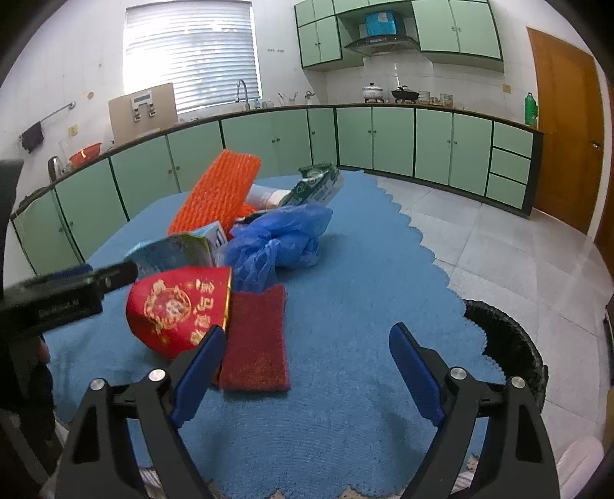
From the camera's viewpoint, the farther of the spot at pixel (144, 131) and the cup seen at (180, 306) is the spot at pixel (144, 131).
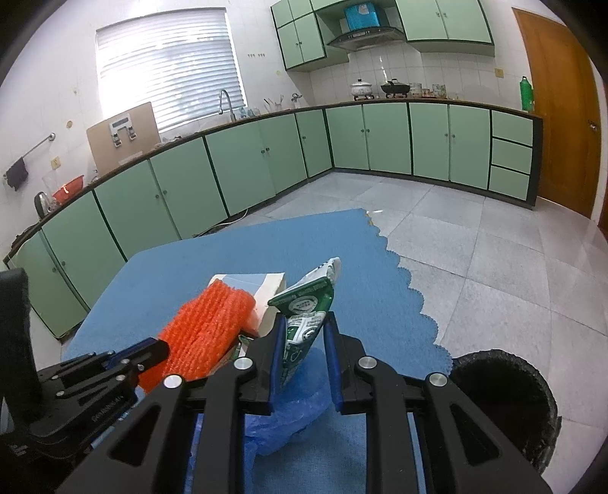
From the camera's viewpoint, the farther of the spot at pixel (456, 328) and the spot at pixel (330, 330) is the spot at pixel (456, 328).
